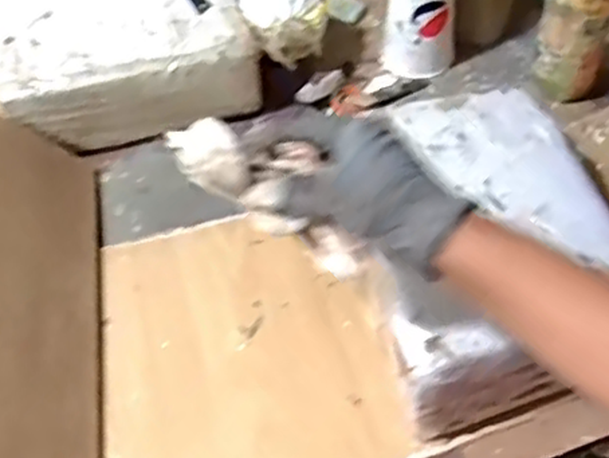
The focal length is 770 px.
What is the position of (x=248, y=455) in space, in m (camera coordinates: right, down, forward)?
(-0.042, 0.174, 0.600)

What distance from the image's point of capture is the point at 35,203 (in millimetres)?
721

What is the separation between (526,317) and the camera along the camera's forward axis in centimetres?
40.3

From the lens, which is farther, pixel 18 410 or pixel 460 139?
pixel 460 139

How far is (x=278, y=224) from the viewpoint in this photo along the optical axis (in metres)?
0.467

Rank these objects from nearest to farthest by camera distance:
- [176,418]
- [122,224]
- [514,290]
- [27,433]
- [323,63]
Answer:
[514,290] → [27,433] → [176,418] → [122,224] → [323,63]

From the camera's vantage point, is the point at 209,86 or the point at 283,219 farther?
the point at 209,86

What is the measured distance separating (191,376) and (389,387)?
0.166 m

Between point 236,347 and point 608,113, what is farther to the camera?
point 608,113

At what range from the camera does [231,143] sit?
18.13 inches

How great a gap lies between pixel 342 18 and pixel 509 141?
380 mm

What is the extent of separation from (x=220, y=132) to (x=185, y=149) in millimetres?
24

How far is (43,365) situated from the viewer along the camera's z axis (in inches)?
24.02

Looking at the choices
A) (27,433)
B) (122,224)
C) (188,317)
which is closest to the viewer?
(27,433)

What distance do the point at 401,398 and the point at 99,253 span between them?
32.9cm

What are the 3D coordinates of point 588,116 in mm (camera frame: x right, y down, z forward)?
(320, -127, 841)

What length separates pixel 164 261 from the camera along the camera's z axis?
74.4 centimetres

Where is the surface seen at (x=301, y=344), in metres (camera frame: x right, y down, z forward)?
(-0.003, 0.098, 0.659)

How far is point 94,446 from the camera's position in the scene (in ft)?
1.970

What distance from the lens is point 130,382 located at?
0.648 m

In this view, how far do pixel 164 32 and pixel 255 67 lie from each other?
102mm

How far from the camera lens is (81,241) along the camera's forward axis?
0.742 metres

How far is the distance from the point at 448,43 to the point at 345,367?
1.432 feet
